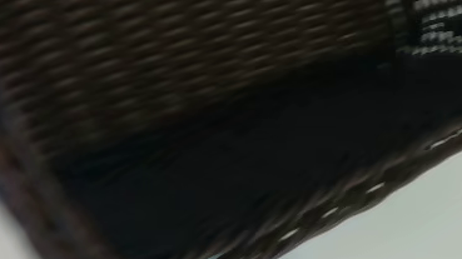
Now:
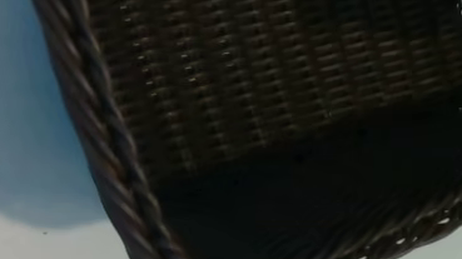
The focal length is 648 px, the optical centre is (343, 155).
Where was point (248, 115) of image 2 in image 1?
[155, 80]
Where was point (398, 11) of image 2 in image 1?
out of view
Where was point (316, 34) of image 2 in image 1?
out of view
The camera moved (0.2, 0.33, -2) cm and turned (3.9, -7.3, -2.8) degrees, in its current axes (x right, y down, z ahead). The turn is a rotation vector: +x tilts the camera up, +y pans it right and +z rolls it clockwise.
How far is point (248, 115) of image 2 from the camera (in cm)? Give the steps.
In image 1: (155, 80)
Lens distortion: small
With the camera's turn undone = (155, 80) rotated by (-3.9, 7.3, 2.8) degrees = (245, 119)
Disparity in y = 119 - 115 = 4 px, too small to triangulate
Depth ≈ 33.4 cm
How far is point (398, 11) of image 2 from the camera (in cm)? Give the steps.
In image 1: out of view, so can't triangulate
Depth ≈ 39.0 cm
